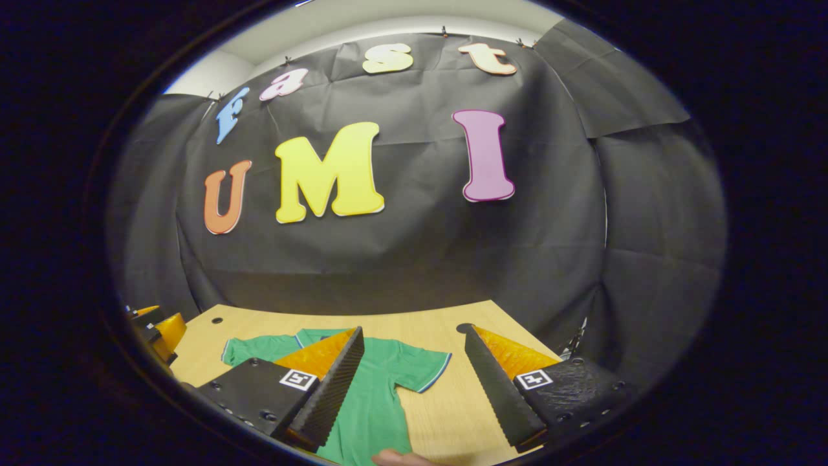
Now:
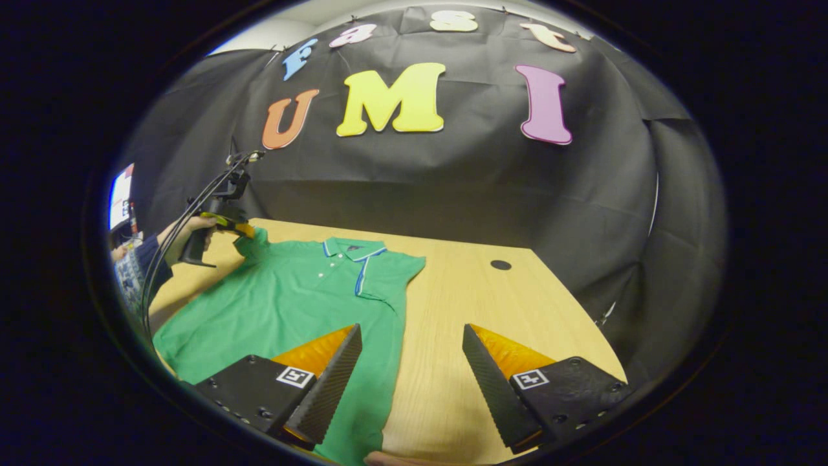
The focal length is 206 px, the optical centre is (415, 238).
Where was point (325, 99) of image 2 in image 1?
[259, 174]
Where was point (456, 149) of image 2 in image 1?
[400, 229]
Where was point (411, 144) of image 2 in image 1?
[355, 228]
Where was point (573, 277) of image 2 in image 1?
[536, 316]
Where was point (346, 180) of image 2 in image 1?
[298, 271]
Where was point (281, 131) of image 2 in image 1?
[221, 212]
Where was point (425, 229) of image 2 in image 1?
[387, 306]
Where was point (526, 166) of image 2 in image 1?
[473, 231]
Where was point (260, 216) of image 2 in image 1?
[222, 302]
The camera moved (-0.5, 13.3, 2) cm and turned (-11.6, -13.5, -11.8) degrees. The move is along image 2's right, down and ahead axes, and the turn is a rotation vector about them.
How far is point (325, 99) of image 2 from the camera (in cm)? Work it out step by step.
Same point in image 1: (259, 174)
Lens distortion: too large to triangulate
Depth by eye ≈ 52.7 cm
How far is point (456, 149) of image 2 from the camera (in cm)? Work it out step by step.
Same point in image 1: (400, 229)
Lens distortion: too large to triangulate
Depth by eye ≈ 47.5 cm
